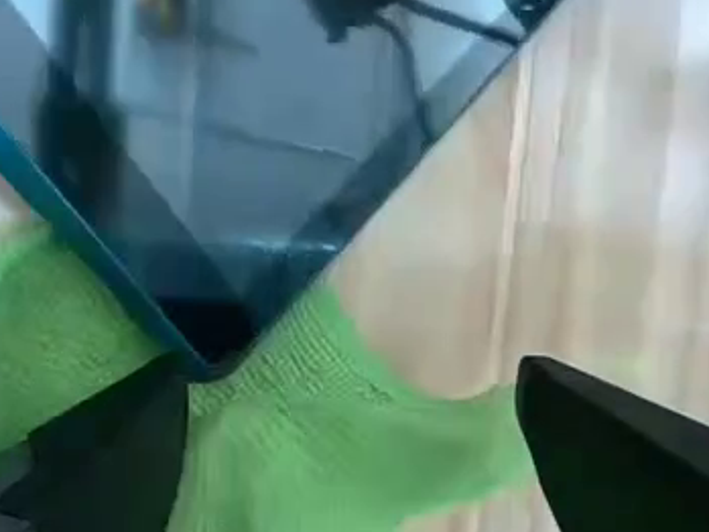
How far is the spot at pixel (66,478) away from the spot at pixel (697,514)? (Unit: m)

Roughly 0.064 m

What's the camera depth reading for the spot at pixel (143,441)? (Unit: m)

Roughly 0.081 m

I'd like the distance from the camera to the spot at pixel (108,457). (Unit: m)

Roughly 0.071 m

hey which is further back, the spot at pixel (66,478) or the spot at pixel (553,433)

The spot at pixel (553,433)

